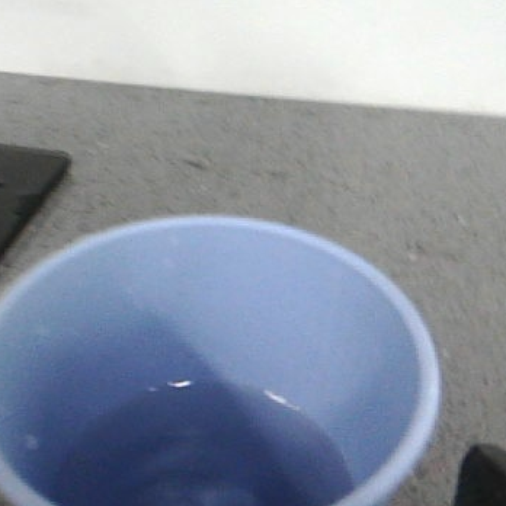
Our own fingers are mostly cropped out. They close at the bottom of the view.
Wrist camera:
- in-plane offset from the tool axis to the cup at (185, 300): 0.2 centimetres to the left, then 1.3 centimetres up
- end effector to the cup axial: 6.2 centimetres
